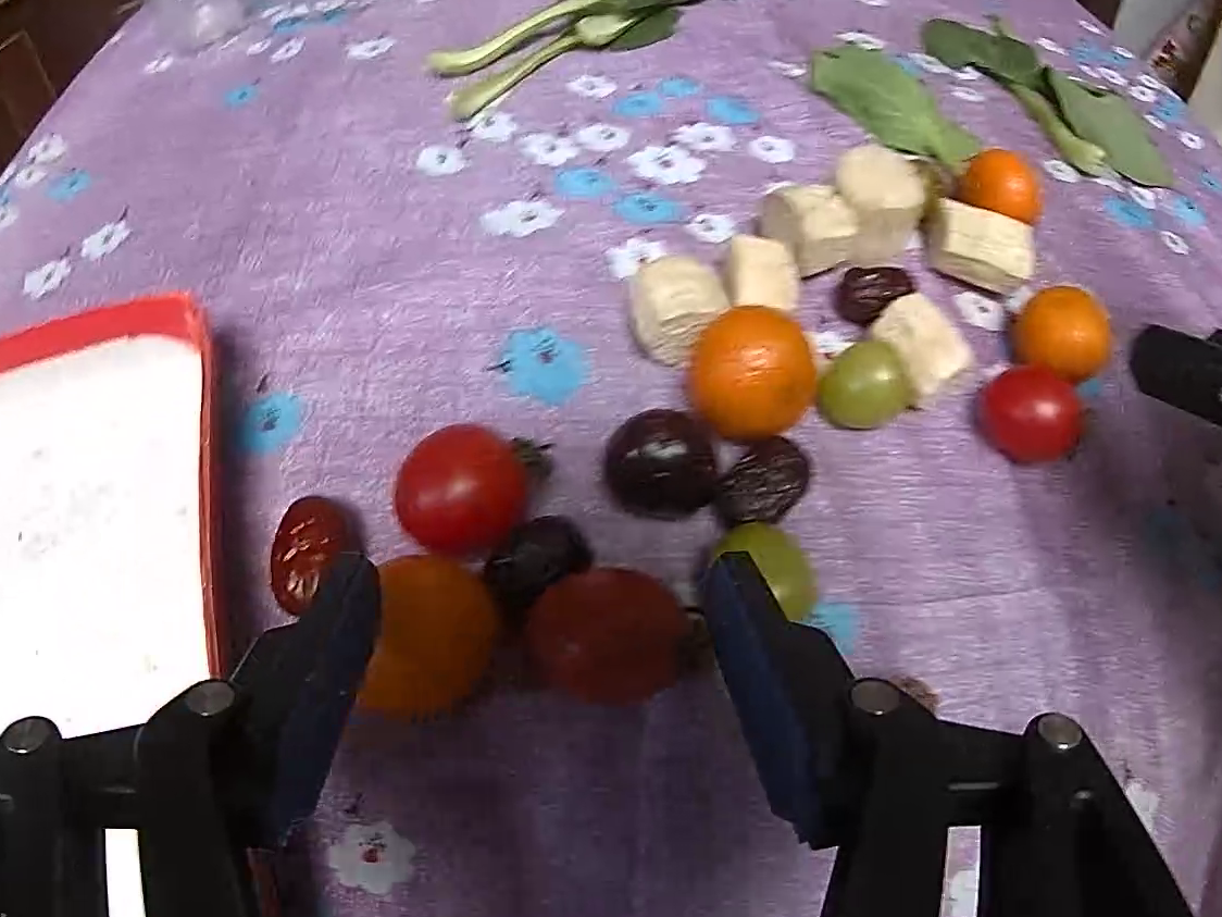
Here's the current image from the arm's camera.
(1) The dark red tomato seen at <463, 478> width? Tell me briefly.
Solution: It's about 30 millimetres across.
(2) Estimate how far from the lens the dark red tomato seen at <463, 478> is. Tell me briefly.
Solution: Roughly 149 millimetres from the viewpoint.
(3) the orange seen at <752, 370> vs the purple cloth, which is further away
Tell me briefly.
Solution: It would be the orange.
